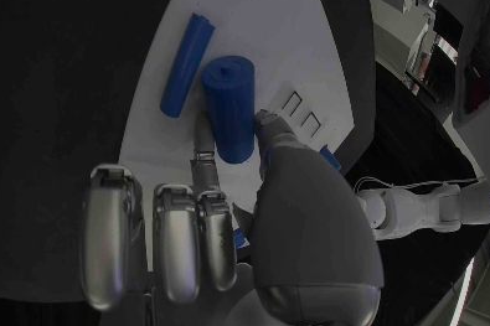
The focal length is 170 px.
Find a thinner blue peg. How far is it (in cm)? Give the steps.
Location: (185, 65)
Edges: (165, 114), (204, 17)
Apparent span = sqrt((204 - 165)**2 + (114 - 17)**2) = 105 px
Physical span ~ 4.9 cm
Depth = focal length * physical span / apparent span = 170 * 4.9 / 105 = 7.9 cm
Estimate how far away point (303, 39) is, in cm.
12.6
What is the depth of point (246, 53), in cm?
11.3
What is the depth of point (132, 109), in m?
0.093
